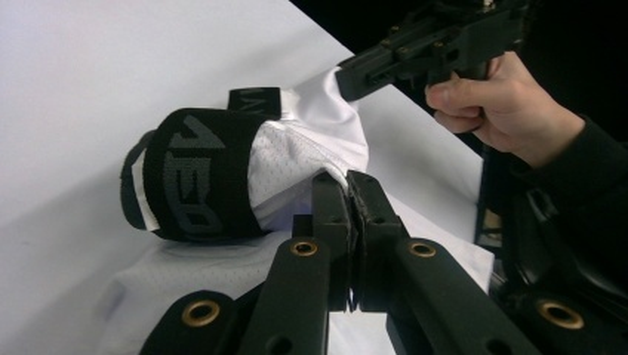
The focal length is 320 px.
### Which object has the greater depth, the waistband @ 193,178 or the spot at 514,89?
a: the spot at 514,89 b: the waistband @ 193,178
a

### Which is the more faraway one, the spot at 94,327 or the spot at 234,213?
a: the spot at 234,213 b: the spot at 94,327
b

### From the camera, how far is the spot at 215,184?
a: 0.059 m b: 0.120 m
b

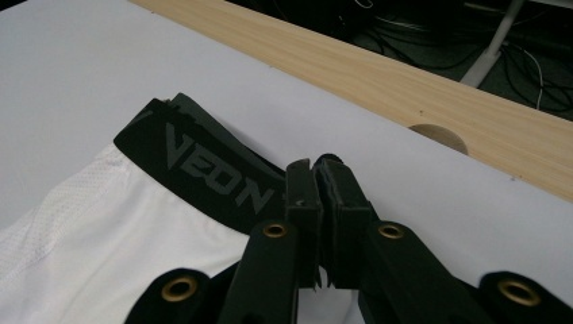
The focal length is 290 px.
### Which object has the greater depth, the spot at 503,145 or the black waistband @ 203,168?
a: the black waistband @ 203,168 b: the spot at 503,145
b

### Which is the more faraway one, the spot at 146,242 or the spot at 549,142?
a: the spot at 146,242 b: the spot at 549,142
b

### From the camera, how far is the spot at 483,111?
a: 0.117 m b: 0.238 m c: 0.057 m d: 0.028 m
b

